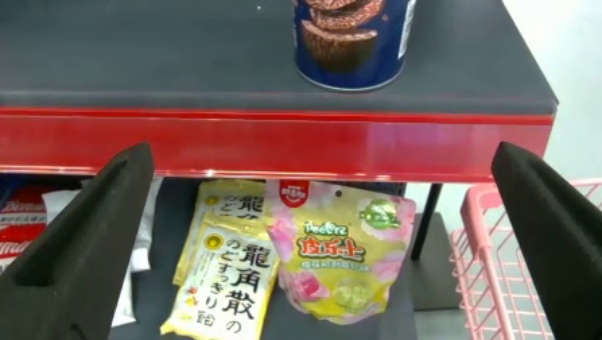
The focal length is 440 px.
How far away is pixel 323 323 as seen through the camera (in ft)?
2.038

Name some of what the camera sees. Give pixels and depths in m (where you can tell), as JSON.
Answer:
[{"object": "green-and-pink snack bag", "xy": [342, 254], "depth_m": 0.529}, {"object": "yellow snack bag", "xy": [235, 274], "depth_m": 0.628}, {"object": "pink wire cart", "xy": [509, 298]}]

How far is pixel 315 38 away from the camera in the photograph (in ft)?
0.785

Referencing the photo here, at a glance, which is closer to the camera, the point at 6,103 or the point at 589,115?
the point at 6,103

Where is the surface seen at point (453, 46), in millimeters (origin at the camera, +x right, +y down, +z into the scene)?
(101, -82, 295)

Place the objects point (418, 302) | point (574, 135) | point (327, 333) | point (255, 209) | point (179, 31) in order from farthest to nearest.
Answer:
point (574, 135)
point (418, 302)
point (255, 209)
point (327, 333)
point (179, 31)

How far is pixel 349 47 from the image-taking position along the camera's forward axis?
0.780ft

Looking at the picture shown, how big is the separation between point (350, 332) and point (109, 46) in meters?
0.488

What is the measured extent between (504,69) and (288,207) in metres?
0.304

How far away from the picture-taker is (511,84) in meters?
0.274

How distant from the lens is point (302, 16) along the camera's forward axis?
0.237 m

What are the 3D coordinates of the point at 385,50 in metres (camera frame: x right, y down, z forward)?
(0.047, -0.066, 0.245)

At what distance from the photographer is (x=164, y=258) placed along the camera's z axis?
68.0 centimetres

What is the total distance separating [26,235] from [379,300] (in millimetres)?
528

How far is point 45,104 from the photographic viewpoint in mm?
253

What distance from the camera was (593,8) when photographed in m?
2.009

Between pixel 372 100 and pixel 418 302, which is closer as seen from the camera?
pixel 372 100

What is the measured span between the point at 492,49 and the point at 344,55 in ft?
0.382
